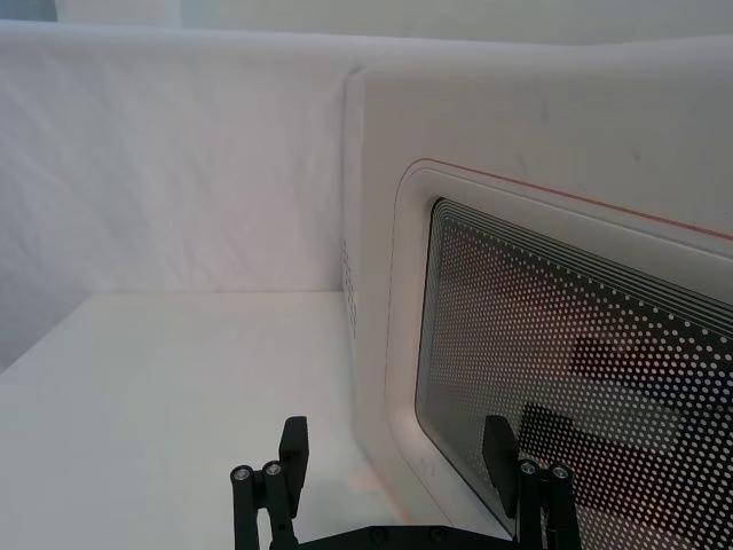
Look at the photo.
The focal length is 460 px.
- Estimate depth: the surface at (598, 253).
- 13.5 cm
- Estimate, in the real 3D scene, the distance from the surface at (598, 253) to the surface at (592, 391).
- 4.9 cm
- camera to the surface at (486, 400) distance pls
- 20.5 cm
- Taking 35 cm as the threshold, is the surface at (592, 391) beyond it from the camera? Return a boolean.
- false
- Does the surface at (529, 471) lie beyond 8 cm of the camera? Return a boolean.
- true
